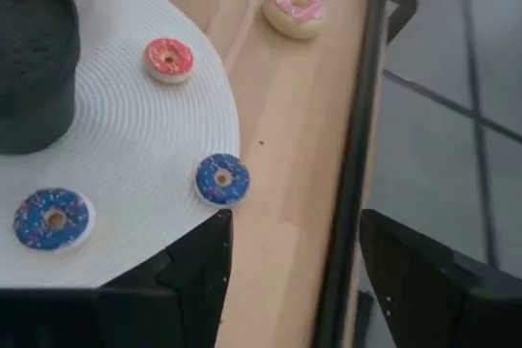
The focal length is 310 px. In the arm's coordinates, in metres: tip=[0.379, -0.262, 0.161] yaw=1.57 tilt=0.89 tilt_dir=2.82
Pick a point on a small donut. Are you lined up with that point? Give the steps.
Small donut: at (55, 213)
Where the gripper would land, going straight down: (197, 284)
Offset right in the image ≈ -0.109 m
Offset up in the image ≈ 0.040 m
Image right, in the arm's axes = (cos(yaw), sin(yaw)) = (cos(1.57), sin(1.57)) = (0.001, 1.000)
Image up, in the arm's axes = (-sin(yaw), cos(yaw)) = (-1.000, 0.001)
Move = offset right × image right + offset up × image up = -0.109 × (0.001, 1.000) + 0.040 × (-1.000, 0.001) = (-0.040, -0.109) m
Target = tip + move = (0.379, -0.262) + (-0.040, -0.109) = (0.339, -0.371) m
Distance to move = √((-0.040)² + (-0.109)²) = 0.116 m
Lined up (within 0.02 m)? 0.116 ≥ 0.02, so no
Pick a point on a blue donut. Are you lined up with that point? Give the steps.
Blue donut: at (223, 177)
Where the gripper would land, going straight down: (197, 284)
Offset right in the image ≈ 0.010 m
Offset up in the image ≈ 0.087 m
Image right, in the arm's axes = (cos(yaw), sin(yaw)) = (cos(1.57), sin(1.57)) = (0.001, 1.000)
Image up, in the arm's axes = (-sin(yaw), cos(yaw)) = (-1.000, 0.001)
Move = offset right × image right + offset up × image up = 0.010 × (0.001, 1.000) + 0.087 × (-1.000, 0.001) = (-0.087, 0.010) m
Target = tip + move = (0.379, -0.262) + (-0.087, 0.010) = (0.292, -0.252) m
Distance to move = √((-0.087)² + 0.010²) = 0.088 m
Lined up (within 0.02 m)? 0.088 ≥ 0.02, so no
